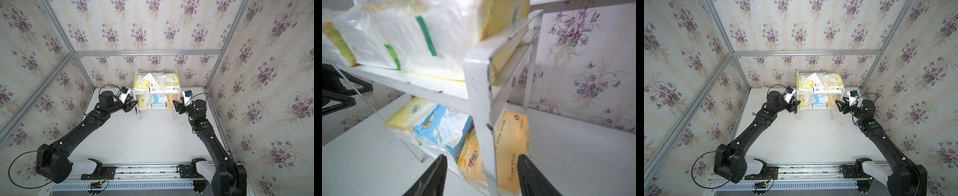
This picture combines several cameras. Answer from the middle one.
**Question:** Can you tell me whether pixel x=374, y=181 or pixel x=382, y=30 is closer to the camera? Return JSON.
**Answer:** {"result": "pixel x=382, y=30"}

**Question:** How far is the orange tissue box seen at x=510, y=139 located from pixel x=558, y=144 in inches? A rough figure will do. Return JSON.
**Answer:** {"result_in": 12}

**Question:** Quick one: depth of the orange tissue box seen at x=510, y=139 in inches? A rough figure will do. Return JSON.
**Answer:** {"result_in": 7}

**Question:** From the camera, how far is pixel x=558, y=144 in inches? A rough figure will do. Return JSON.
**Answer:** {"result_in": 15}

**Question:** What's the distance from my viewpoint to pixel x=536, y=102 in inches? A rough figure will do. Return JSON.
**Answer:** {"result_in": 21}

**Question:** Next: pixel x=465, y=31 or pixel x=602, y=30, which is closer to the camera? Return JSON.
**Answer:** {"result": "pixel x=465, y=31"}

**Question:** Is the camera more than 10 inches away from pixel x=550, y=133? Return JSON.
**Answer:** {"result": true}

